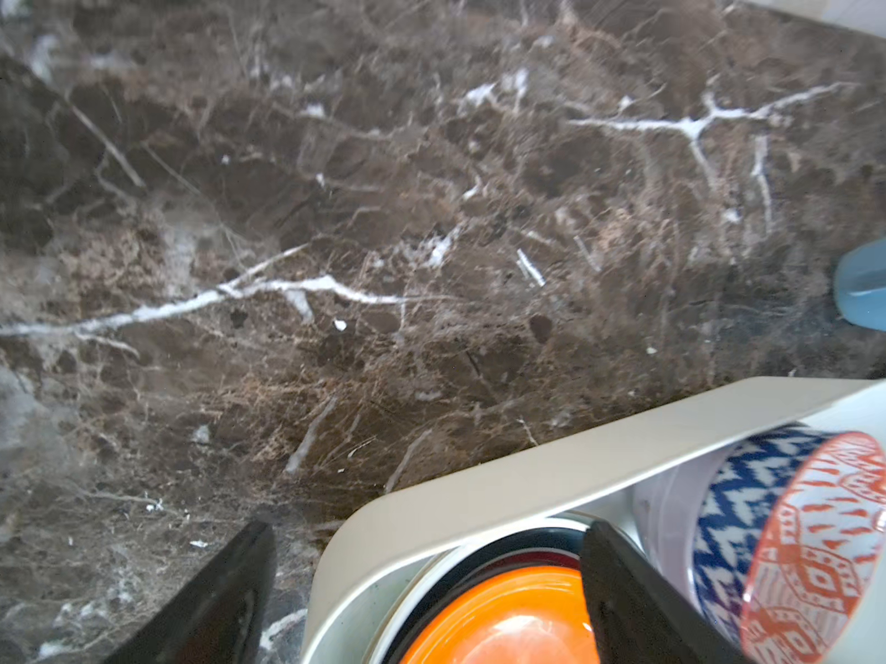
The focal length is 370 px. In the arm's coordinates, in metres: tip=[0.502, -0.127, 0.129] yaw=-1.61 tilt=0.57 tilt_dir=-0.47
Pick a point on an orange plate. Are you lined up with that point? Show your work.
Orange plate: at (522, 621)
Going straight down, the gripper lands at: (369, 440)
Gap right in the picture ≈ 0.066 m
Gap up in the picture ≈ -0.073 m
Picture right, in the arm's axes = (cos(yaw), sin(yaw)) = (cos(-1.61), sin(-1.61)) = (-0.039, -0.999)
Picture up, in the arm's axes = (-sin(yaw), cos(yaw)) = (0.999, -0.039)
Move = gap right × picture right + gap up × picture up = 0.066 × (-0.039, -0.999) + (-0.073) × (0.999, -0.039) = (-0.076, -0.063) m
New position = tip + move = (0.502, -0.127) + (-0.076, -0.063) = (0.426, -0.190) m
Distance to move = √((-0.076)² + (-0.063)²) = 0.099 m
Lined up (within 0.02 m)? 0.099 ≥ 0.02, so no
